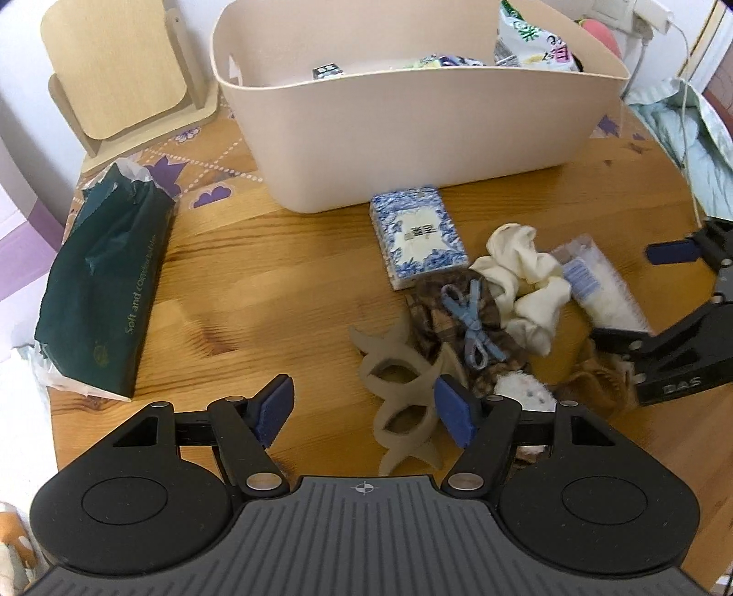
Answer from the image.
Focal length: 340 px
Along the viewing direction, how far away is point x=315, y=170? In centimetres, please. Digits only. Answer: 18.5
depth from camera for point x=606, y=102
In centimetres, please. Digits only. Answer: 15.7
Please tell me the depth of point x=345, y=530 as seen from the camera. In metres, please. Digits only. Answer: 0.050
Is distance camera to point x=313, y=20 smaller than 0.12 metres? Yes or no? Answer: No.
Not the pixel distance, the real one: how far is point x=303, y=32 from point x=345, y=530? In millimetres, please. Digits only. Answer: 367
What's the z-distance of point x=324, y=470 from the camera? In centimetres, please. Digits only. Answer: 17.3
